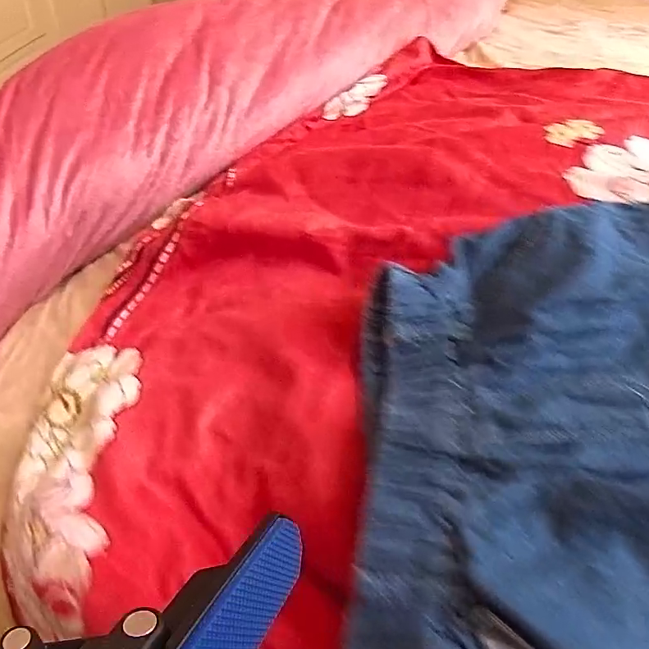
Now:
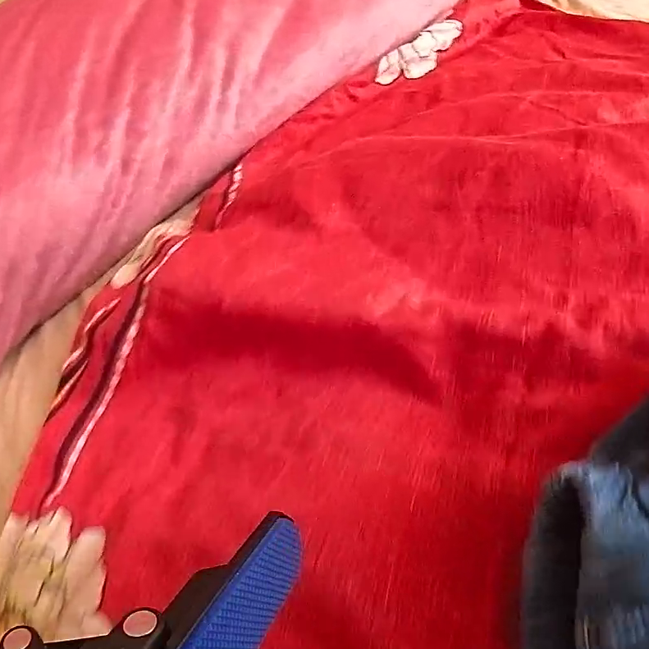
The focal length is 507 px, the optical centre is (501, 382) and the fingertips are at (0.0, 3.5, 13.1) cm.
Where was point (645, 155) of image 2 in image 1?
[468, 148]
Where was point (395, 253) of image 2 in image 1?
[323, 204]
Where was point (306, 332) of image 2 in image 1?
[275, 240]
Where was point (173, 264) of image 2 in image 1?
[197, 210]
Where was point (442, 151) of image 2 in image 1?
[352, 153]
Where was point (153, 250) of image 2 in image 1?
[180, 209]
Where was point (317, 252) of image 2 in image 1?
[282, 204]
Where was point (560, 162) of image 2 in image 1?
[418, 154]
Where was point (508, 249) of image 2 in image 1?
[384, 200]
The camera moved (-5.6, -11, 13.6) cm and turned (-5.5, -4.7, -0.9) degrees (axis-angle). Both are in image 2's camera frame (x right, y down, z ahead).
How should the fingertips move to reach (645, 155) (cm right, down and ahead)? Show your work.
Same point in image 1: (468, 148)
Lens distortion: too large to triangulate
Estimated depth ≈ 20.1 cm
Right of the camera ≈ 6.3 cm
Down from the camera ≈ -10.0 cm
Offset = (right, down, depth) − fingertips = (6.3, -10.0, 20.1) − (0.0, 3.5, 13.1) = (6.3, -13.5, 7.0) cm
Between the fingers? no
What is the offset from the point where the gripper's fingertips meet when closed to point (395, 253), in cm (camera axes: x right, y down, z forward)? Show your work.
Same point in image 1: (323, 204)
Lens distortion: too large to triangulate
Estimated depth ≈ 19.4 cm
Right of the camera ≈ -4.2 cm
Down from the camera ≈ -5.1 cm
Offset = (right, down, depth) − fingertips = (-4.2, -5.1, 19.4) − (0.0, 3.5, 13.1) = (-4.2, -8.6, 6.3) cm
Between the fingers? no
